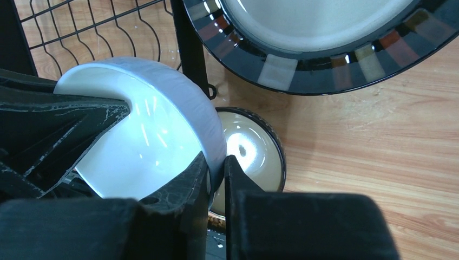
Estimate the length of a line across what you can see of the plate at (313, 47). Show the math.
Actual size ≈ 16.2 cm
Edges: (206, 47), (440, 47)
Size in pixels = 440 - 206 = 234 px
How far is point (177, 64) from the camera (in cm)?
28.2
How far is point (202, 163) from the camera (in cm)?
11.8
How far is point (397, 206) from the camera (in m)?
0.228
